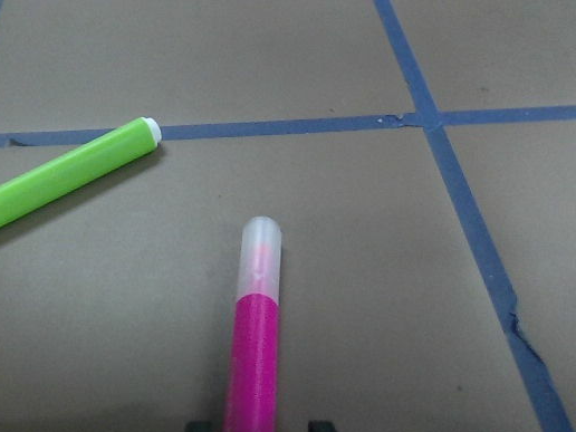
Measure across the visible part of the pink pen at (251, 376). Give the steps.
Real size ≈ 1.5 cm
Opposite edges: (230, 375), (276, 379)
Size in the image = √((276 - 230)² + (379 - 375)²) = 46 px
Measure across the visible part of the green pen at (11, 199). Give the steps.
Real size ≈ 1.5 cm
Opposite edges: (4, 183), (20, 217)
Size in the image = √((20 - 4)² + (217 - 183)²) = 38 px
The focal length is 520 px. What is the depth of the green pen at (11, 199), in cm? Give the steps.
Distance = focal length · real size / size in the image = 520 · 1.5 / 38 = 20.5 cm
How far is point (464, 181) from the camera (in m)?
0.228
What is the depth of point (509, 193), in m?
0.223
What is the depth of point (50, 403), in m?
0.177
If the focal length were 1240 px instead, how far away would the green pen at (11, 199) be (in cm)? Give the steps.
Distance = focal length · real size / size in the image = 1240 · 1.5 / 38 = 48.9 cm
